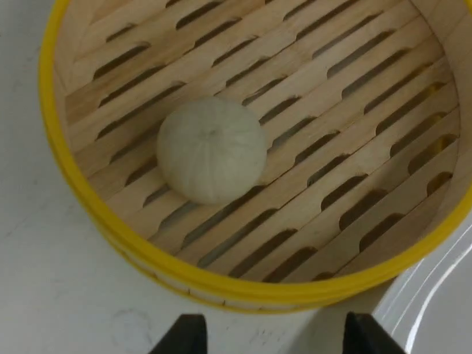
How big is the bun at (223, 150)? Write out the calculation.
True size ≈ 5.3 cm
Edges: (156, 150), (267, 150)
Apparent size = 267 - 156 = 111 px
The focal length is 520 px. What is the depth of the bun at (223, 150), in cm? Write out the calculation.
Depth = focal length · true size / apparent size = 520 · 5.3 / 111 = 24.8 cm
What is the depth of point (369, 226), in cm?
27.2
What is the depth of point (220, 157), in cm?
23.8
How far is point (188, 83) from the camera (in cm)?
28.1
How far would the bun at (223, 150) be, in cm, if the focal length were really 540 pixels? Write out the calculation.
Depth = focal length · true size / apparent size = 540 · 5.3 / 111 = 25.8 cm
